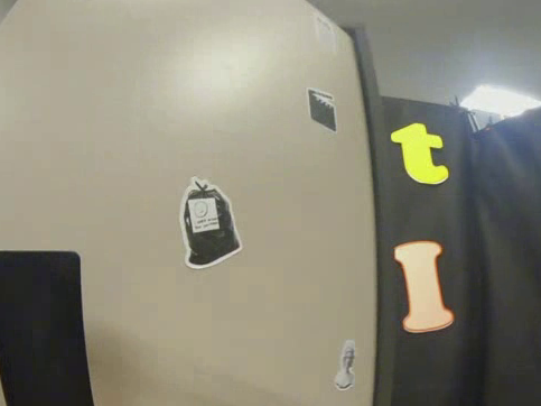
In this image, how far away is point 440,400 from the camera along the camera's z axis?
871 mm

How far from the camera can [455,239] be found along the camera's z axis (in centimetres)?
107.7

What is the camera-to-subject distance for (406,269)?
1.046 meters

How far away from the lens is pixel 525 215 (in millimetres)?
934

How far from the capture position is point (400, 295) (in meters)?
1.015

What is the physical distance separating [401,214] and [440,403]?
69.3cm

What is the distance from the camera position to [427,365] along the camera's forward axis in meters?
0.922

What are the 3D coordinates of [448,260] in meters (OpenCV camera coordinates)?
(0.560, 0.182, 1.049)

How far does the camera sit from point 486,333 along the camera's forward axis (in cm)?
92.6

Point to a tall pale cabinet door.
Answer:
(155, 209)

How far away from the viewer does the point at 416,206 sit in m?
1.128

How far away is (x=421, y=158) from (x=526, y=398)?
945mm

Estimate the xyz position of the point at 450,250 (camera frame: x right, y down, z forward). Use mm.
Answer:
(572, 147, 1062)

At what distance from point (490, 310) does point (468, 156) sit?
629 millimetres

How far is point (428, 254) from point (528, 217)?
14.05 inches
